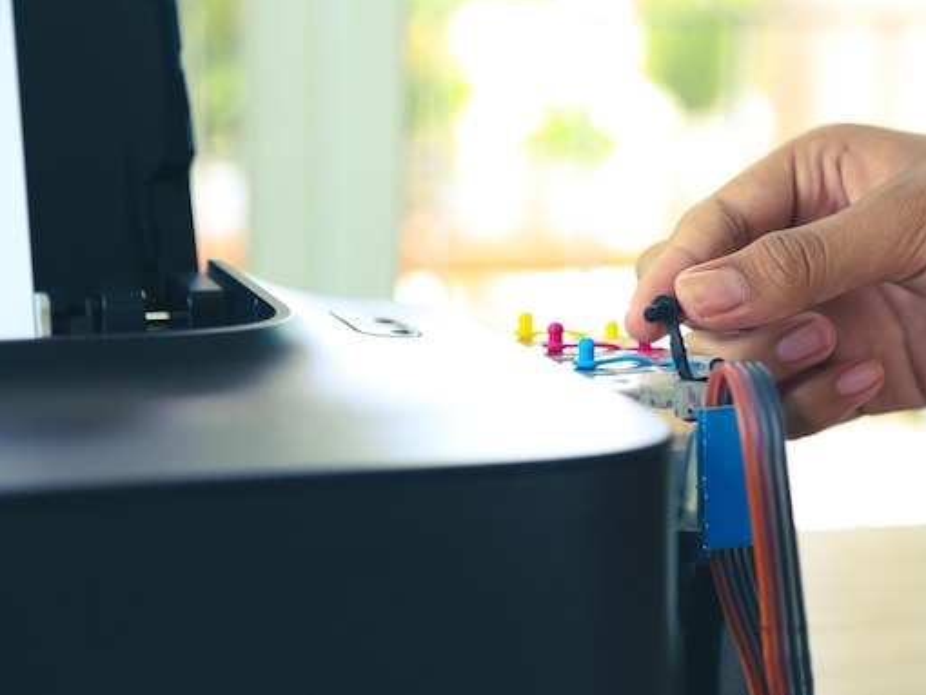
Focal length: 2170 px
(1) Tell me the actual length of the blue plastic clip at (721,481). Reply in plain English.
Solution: About 1.5 inches.
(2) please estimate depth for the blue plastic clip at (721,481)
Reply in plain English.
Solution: I'd estimate 23.0 inches.
